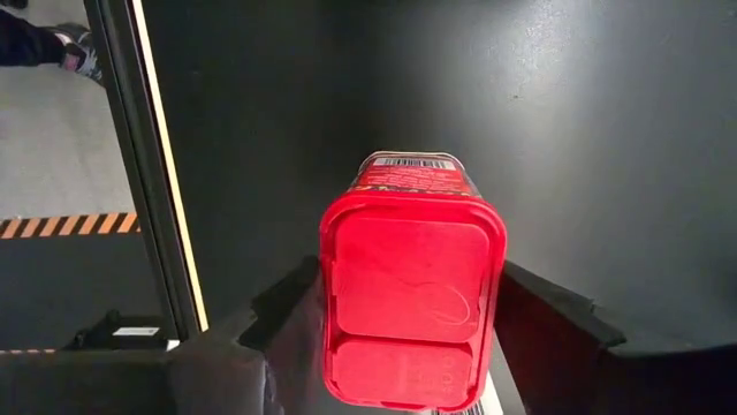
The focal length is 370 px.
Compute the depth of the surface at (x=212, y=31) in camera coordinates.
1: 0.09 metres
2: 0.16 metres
2
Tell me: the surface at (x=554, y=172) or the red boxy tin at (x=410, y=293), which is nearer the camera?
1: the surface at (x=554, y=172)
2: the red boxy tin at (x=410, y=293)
2
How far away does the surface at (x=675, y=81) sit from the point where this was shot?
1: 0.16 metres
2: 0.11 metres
1
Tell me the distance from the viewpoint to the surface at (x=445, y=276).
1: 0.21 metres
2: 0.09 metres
2
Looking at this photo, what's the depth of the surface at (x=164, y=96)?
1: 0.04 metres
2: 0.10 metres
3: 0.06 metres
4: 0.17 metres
4
